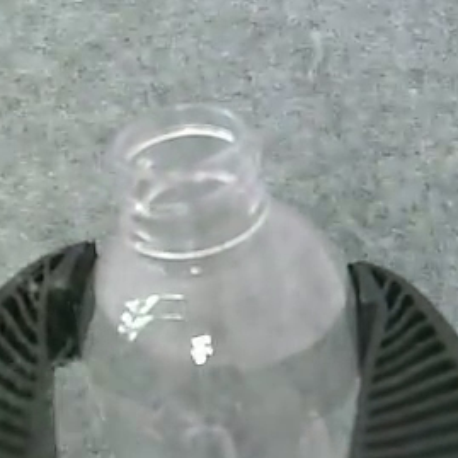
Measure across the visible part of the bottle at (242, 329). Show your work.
Real size ≈ 4.3 cm
Opposite edges: (89, 329), (353, 329)
Apparent size = 353 - 89 = 264 px
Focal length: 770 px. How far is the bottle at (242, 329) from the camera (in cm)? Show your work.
Depth = focal length · real size / apparent size = 770 · 4.3 / 264 = 12.5 cm
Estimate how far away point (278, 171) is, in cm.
33.4
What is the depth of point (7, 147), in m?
0.332
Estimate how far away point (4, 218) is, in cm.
31.3
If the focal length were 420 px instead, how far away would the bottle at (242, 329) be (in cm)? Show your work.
Depth = focal length · real size / apparent size = 420 · 4.3 / 264 = 6.8 cm
